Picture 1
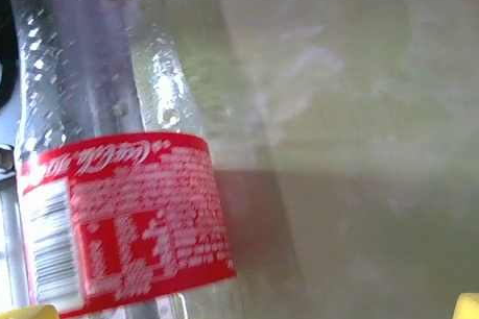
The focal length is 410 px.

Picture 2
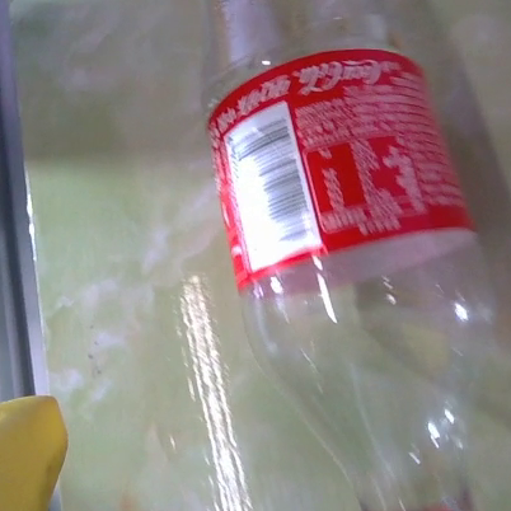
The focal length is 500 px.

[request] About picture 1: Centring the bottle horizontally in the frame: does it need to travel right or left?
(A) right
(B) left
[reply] (A)
